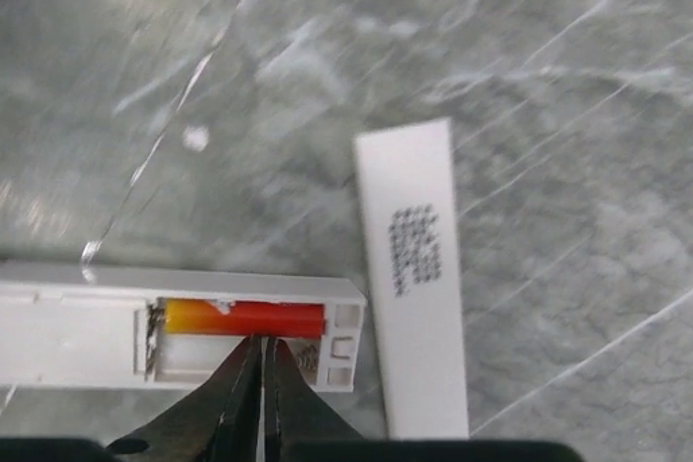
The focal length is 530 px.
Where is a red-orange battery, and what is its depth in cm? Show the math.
Pixel: (188, 315)
Edge pixels: (164, 316), (323, 321)
Apparent size = √((323 − 164)² + (321 − 316)²) = 159 px
True size ≈ 4.2 cm
Depth = focal length × true size ÷ apparent size = 530 × 4.2 ÷ 159 = 14.0 cm
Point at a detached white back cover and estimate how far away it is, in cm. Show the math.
Pixel: (403, 163)
Edge pixels: (370, 284), (459, 278)
Apparent size = √((459 − 370)² + (284 − 278)²) = 89 px
True size ≈ 2.8 cm
Depth = focal length × true size ÷ apparent size = 530 × 2.8 ÷ 89 = 16.7 cm
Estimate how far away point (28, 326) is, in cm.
13.4
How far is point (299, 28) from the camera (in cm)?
14.4
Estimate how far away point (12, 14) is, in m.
0.134
